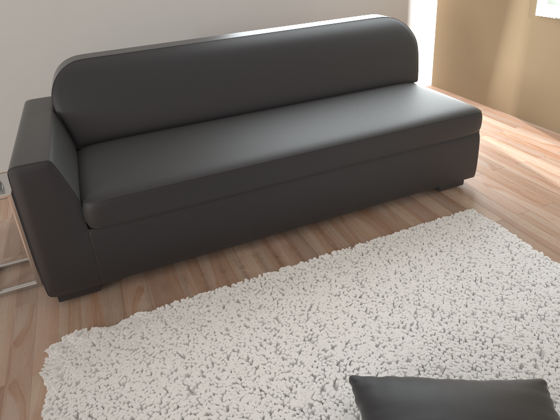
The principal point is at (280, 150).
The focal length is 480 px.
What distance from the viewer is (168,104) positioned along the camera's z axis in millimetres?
2450

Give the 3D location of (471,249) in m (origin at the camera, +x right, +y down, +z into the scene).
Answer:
(0.84, 0.44, 2.12)

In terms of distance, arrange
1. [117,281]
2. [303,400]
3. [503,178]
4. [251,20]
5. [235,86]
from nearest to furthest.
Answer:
[303,400] < [117,281] < [235,86] < [503,178] < [251,20]

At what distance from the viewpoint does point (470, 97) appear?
3.97 m

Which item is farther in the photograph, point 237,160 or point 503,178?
point 503,178

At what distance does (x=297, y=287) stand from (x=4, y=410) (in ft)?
3.56

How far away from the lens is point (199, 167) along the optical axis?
6.67 ft

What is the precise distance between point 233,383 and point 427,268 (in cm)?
93

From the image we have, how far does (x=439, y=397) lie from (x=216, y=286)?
1.05 m

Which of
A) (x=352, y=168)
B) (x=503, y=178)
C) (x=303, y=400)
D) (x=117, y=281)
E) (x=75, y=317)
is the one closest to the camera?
(x=303, y=400)

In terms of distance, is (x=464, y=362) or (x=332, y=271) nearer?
(x=464, y=362)

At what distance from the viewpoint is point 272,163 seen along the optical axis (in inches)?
82.7

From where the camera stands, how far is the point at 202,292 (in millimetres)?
2026

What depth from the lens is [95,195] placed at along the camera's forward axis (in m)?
1.88

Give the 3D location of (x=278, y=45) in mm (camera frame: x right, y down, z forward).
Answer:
(-8, -585, 2687)

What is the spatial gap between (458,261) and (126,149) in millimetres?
1569

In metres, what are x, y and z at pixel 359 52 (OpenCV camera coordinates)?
(0.46, -0.57, 2.83)

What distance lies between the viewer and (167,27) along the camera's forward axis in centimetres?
332

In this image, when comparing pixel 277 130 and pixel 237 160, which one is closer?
pixel 237 160

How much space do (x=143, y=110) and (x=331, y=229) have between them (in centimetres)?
111

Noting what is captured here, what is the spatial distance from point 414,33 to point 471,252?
2498 millimetres

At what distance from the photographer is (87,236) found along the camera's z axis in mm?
1923

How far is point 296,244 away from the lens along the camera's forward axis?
2291 millimetres
